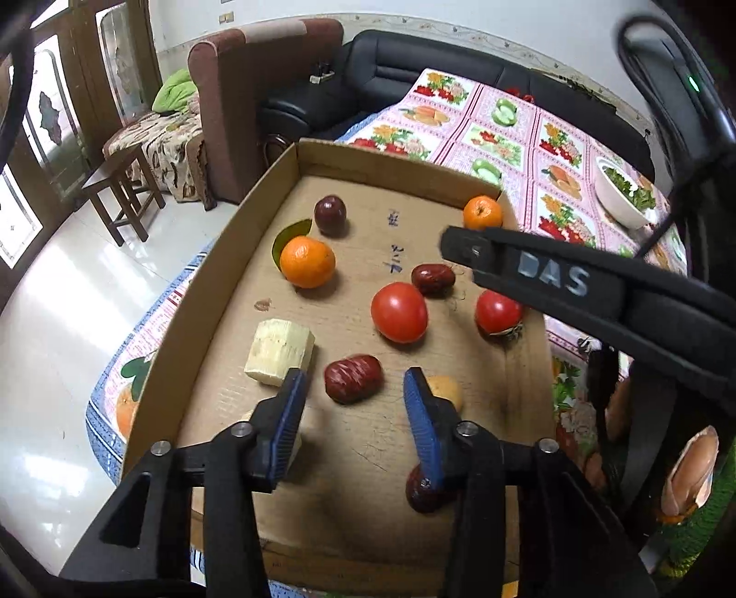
**In the camera image, which one lacks the other on its right side: the wooden stool at (122, 193) or the pale cane chunk at (279, 352)?
a. the wooden stool
b. the pale cane chunk**
b

**To keep the dark round fruit at (330, 215) from colliding with the wooden stool at (122, 193), which sideways direction in the image should it not be moved, left or right?
a. left
b. right**
a

**With image rows numbered from the top starting at zero, is the row number of the wrinkled red date at (353, 378) larger than that of the wooden stool at (122, 193)?
a. no
b. yes**
b

